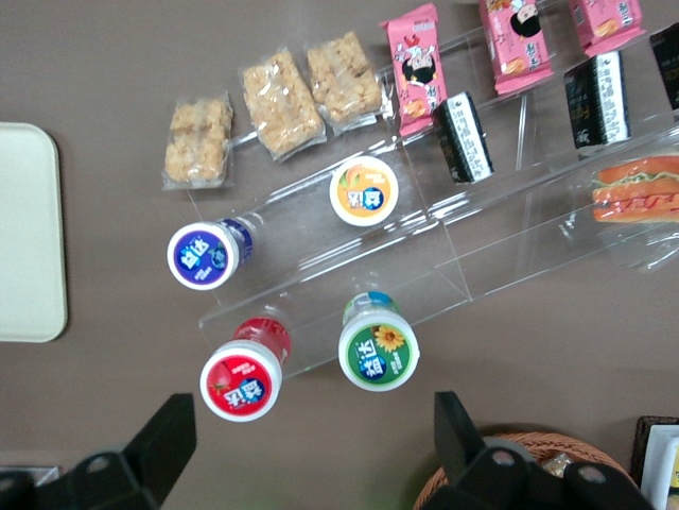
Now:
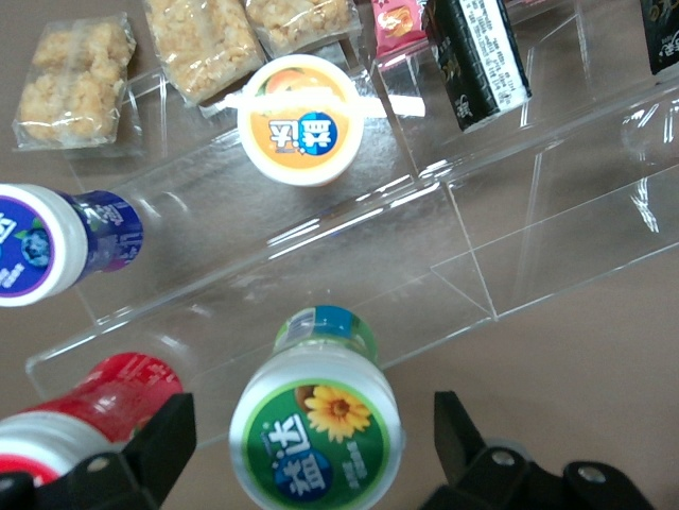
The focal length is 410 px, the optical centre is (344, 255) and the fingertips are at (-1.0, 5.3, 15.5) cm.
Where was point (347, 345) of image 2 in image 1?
[390, 310]
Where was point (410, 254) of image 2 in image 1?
[421, 262]
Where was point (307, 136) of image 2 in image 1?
[367, 200]
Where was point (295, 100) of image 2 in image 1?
[361, 181]
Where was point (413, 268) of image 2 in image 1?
[422, 269]
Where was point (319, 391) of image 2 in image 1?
[381, 328]
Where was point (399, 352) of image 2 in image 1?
[414, 319]
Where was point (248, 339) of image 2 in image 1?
[326, 310]
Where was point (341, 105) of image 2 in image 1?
[385, 183]
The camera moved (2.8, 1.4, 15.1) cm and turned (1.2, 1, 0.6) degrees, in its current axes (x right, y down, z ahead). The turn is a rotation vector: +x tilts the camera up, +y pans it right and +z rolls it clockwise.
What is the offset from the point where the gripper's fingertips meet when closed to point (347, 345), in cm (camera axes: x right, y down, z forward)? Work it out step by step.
Match in image 1: (390, 310)
Lens distortion: small
Without the rotation = (390, 310) rotated by (-1.2, -1, -0.6) degrees = (384, 318)
Disparity in x = 384 - 347 = 37 px
Pixels from centre = 384 - 344 = 40 px
Depth = (focal length * move right - pixels from centre * move ahead) / disparity = (410 * 2.8 - 40 * 15.1) / 37 = (1148 - 604) / 37 = 544 / 37 = 14.7 cm
Right of the camera = (x - centre x) * depth / focal length = (347 - 344) * 14.7 / 410 = 0.1 cm
Down from the camera = (y - centre y) * depth / focal length = (345 - 255) * 14.7 / 410 = 3.2 cm
Offset = (right, down, depth) - fingertips = (0.1, 3.2, 14.7) - (-1.0, 5.3, 15.5) = (1.1, -2.1, -0.8) cm
Between the fingers? no
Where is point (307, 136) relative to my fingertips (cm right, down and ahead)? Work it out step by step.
Match in image 1: (367, 200)
Lens distortion: small
Without the rotation = (367, 200) rotated by (-1.2, -1, -0.6) degrees = (359, 209)
Disparity in y = 209 - 136 = 73 px
Pixels from centre = 209 - 255 = -46 px
Depth = (focal length * move down - pixels from centre * move ahead) / disparity = (410 * 1.4 - (-46) * 15.1) / 73 = (574 - (-694.6)) / 73 = 1268.6 / 73 = 17.4 cm
Right of the camera = (x - centre x) * depth / focal length = (307 - 344) * 17.4 / 410 = -1.6 cm
Down from the camera = (y - centre y) * depth / focal length = (136 - 255) * 17.4 / 410 = -5.1 cm
Offset = (right, down, depth) - fingertips = (-1.6, -5.1, 17.4) - (-1.0, 5.3, 15.5) = (-0.6, -10.4, 1.9) cm
Between the fingers? no
